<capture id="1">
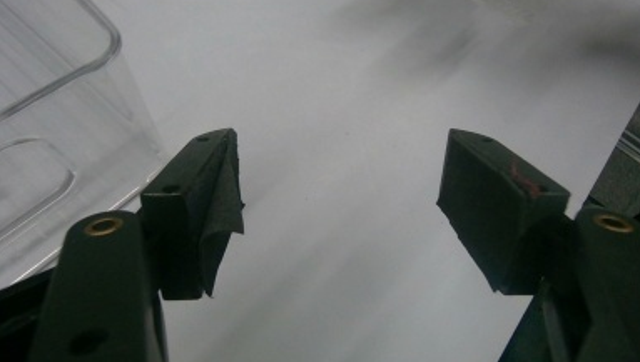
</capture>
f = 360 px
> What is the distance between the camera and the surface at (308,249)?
17.0 cm.
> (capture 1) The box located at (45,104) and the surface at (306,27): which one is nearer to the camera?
The box located at (45,104).
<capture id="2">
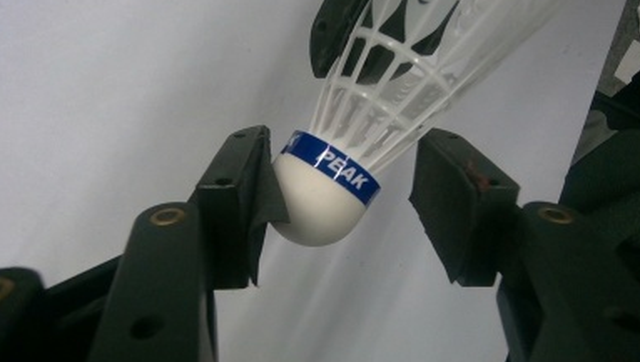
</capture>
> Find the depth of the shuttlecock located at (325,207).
7.7 cm.
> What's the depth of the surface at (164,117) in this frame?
16.0 cm.
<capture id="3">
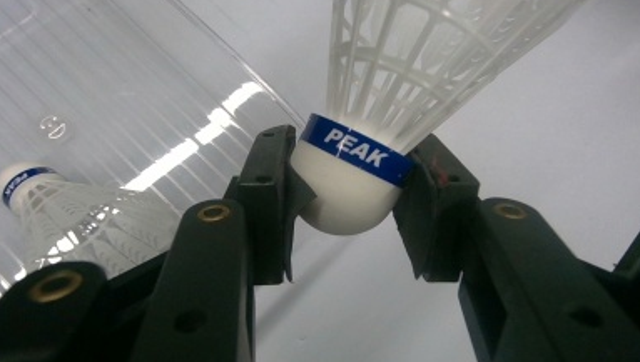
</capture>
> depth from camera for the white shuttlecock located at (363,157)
8.9 cm.
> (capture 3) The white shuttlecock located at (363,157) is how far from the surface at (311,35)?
17.4 cm.
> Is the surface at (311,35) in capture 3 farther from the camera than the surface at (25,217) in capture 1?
Yep.
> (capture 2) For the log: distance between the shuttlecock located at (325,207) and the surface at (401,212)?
8.8 cm.
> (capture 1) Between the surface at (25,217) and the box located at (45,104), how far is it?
8.6 cm.
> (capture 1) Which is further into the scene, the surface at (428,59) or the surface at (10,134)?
The surface at (428,59).
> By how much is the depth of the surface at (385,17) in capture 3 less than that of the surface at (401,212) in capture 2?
8.0 cm.
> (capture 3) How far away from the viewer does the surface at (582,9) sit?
26.5 cm.
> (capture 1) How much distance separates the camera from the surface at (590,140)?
22.3 cm.
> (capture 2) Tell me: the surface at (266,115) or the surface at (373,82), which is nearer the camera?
The surface at (373,82).
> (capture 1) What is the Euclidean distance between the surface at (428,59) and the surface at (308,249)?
14.8 cm.
